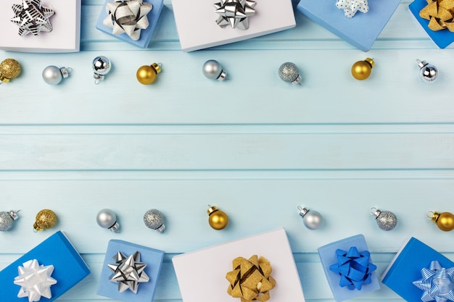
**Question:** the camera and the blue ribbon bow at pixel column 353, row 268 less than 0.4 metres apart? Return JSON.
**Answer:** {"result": false}

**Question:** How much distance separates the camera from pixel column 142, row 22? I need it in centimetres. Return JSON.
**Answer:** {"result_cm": 75}

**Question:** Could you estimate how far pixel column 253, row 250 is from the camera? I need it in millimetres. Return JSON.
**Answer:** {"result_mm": 761}

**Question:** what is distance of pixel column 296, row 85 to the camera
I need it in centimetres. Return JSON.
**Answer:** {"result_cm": 79}

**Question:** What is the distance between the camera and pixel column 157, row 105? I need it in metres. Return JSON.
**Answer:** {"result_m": 0.79}

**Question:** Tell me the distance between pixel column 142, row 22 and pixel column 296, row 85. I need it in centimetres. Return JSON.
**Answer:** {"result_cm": 21}

